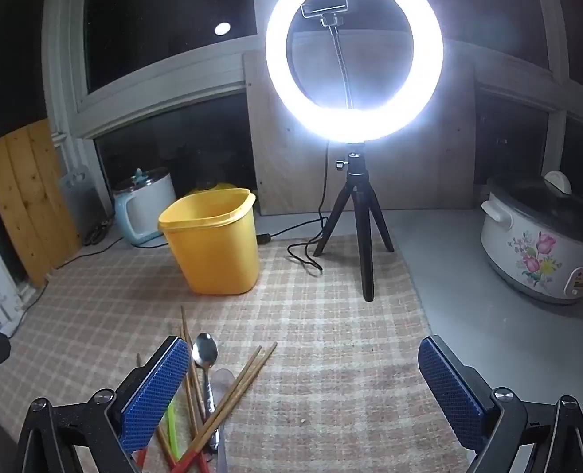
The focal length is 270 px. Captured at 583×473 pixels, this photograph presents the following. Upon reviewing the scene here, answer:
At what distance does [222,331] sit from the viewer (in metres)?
0.364

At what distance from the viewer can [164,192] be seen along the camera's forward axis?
0.650 meters

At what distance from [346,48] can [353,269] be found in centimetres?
48.9

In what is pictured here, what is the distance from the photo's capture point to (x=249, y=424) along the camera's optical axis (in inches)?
9.34

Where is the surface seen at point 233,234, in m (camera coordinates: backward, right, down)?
(-0.374, -0.080, -0.004)

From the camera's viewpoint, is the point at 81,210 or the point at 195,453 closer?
the point at 195,453

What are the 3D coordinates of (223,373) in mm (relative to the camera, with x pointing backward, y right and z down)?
(-298, -86, 166)

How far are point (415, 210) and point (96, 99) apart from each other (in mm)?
984

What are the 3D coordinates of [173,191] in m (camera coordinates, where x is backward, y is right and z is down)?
(-0.691, -0.322, -0.126)

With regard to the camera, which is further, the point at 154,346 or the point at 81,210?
the point at 81,210

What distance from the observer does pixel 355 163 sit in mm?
367

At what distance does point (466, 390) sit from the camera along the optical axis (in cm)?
6.0

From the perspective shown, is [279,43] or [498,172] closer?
[279,43]

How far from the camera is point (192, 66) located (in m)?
0.568

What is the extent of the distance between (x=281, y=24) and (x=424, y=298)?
46.3cm

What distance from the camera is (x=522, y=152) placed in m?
0.588

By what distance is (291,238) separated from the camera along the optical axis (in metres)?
0.568

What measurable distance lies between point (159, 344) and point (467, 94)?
818 millimetres

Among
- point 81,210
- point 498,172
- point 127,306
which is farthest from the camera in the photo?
point 81,210

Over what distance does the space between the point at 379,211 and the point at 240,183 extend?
487 millimetres

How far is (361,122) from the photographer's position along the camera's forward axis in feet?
1.033

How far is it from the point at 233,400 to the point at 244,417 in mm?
23

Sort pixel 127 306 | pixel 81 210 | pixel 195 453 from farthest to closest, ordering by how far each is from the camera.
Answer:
pixel 81 210, pixel 127 306, pixel 195 453
